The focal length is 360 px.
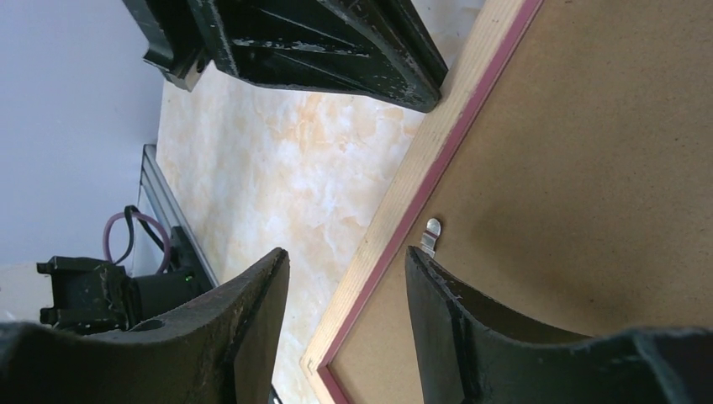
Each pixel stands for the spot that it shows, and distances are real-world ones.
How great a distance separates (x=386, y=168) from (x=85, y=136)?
1.815 feet

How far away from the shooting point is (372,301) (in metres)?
0.197

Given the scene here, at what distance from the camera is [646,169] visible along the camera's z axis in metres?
0.106

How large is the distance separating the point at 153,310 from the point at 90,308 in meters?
0.057

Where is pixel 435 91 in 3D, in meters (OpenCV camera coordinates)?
(0.031, -0.044, 0.141)

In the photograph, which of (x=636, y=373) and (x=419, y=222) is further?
(x=419, y=222)

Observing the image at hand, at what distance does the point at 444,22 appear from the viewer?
167mm

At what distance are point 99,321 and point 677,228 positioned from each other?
399mm

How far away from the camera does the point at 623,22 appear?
4.28 inches

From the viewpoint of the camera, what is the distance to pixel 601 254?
0.379ft

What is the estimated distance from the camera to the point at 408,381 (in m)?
0.180

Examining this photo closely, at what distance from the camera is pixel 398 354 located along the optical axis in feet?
0.604

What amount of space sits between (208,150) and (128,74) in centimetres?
25.8

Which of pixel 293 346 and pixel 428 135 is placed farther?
pixel 293 346

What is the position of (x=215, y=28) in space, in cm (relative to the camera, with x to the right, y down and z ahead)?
(-4.7, -5.9, 12.1)

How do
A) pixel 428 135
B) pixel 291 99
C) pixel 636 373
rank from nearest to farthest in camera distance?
pixel 636 373
pixel 428 135
pixel 291 99

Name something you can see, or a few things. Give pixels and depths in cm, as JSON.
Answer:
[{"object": "small metal clip", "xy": [431, 236], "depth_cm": 16.3}, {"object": "board", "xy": [589, 168], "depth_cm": 11.7}]

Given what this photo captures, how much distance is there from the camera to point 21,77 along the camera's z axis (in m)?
0.463
